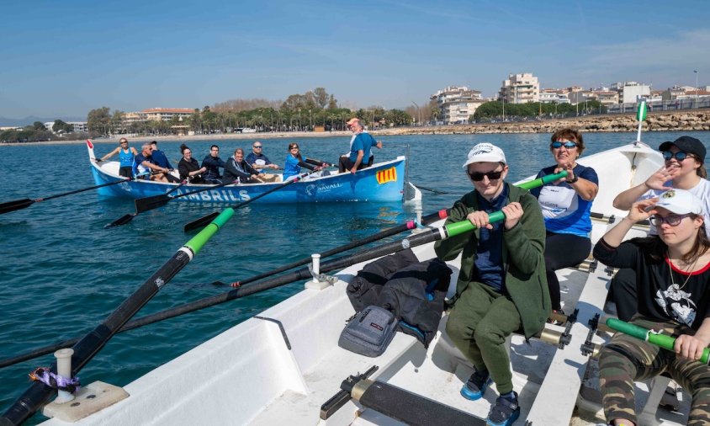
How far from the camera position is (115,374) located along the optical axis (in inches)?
212

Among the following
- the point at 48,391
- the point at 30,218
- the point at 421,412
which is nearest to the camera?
the point at 48,391

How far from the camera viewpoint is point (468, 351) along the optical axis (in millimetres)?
3088

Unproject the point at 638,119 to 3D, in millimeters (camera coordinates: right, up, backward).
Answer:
(4421, 1465, -7512)

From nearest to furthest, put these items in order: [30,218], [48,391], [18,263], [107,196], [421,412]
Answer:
[48,391]
[421,412]
[18,263]
[30,218]
[107,196]

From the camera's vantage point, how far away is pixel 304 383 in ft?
10.3

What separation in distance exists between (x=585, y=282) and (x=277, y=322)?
3088 millimetres

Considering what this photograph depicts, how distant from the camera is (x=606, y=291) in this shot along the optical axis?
4336 millimetres

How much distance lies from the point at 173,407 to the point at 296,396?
86 cm

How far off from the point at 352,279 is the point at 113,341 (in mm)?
3882

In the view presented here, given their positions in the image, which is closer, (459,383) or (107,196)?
(459,383)

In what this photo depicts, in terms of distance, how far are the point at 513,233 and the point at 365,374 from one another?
131cm

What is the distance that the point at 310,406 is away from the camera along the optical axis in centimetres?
301

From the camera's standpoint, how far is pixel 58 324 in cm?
672

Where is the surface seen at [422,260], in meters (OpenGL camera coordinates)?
(0.68, -0.48, -4.84)

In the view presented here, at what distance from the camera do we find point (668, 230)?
271 centimetres

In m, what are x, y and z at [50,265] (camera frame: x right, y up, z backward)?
(-6.22, -1.08, -9.84)

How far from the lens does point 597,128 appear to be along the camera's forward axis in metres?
76.8

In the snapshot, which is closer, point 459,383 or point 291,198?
point 459,383

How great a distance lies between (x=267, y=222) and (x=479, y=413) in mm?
10920

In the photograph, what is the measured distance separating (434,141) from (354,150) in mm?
65043

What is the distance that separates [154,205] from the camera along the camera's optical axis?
11.8 metres

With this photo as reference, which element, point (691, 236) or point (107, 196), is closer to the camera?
point (691, 236)
